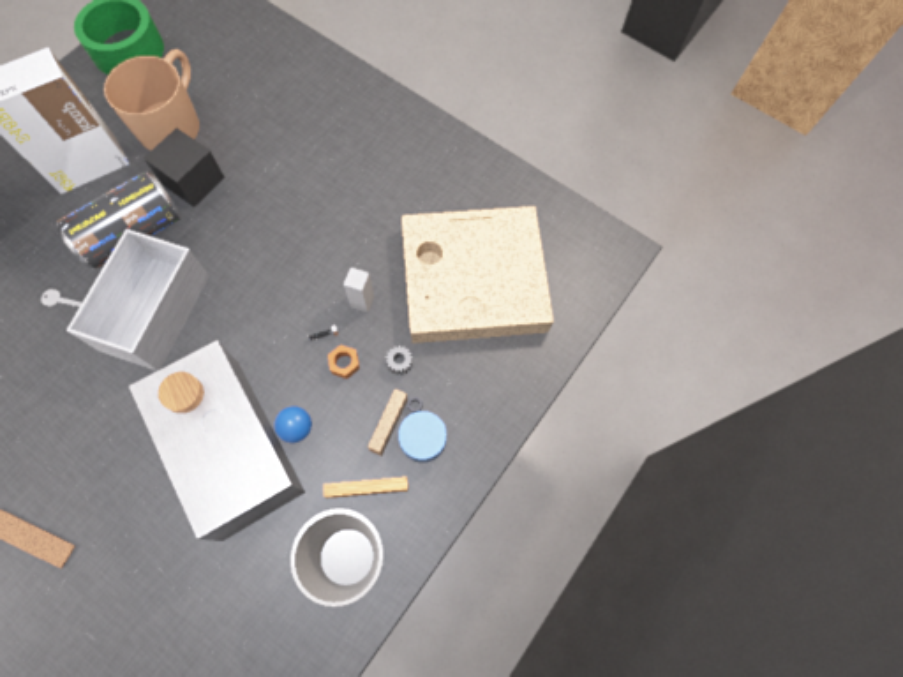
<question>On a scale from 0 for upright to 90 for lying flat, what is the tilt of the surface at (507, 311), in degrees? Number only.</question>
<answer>90</answer>
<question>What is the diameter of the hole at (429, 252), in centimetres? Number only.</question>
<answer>3</answer>
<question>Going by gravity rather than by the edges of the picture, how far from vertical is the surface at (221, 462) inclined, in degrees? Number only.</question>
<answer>90</answer>
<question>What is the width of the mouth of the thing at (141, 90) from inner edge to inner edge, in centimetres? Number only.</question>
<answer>9</answer>
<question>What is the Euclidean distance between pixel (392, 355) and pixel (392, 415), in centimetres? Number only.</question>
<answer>7</answer>
